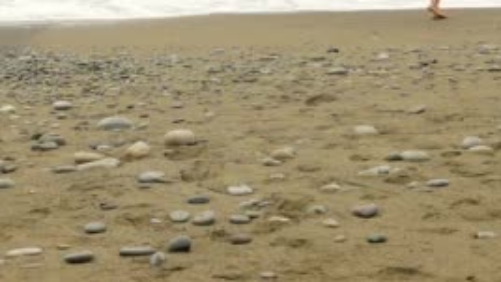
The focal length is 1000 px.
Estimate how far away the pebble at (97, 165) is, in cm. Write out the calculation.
Endpoints: (75, 166), (120, 162)
Real span ≈ 27.1 cm
Apparent span = √((120 − 75)² + (166 − 162)²) = 45 px
Distance from the camera = focal length × real span / apparent span = 1000 × 27.1 / 45 = 602.2 cm
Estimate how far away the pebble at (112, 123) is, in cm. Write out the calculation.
Endpoints: (97, 124), (132, 122)
Real span ≈ 25.3 cm
Apparent span = √((132 − 97)² + (124 − 122)²) = 35 px
Distance from the camera = focal length × real span / apparent span = 1000 × 25.3 / 35 = 722.9 cm
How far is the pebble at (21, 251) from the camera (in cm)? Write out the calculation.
Endpoints: (5, 253), (42, 251)
Real span ≈ 17.2 cm
Apparent span = √((42 − 5)² + (253 − 251)²) = 37 px
Distance from the camera = focal length × real span / apparent span = 1000 × 17.2 / 37 = 464.9 cm
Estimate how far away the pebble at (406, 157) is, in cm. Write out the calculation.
Endpoints: (387, 156), (430, 156)
Real span ≈ 25.4 cm
Apparent span = 430 − 387 = 43 px
Distance from the camera = focal length × real span / apparent span = 1000 × 25.4 / 43 = 590.7 cm
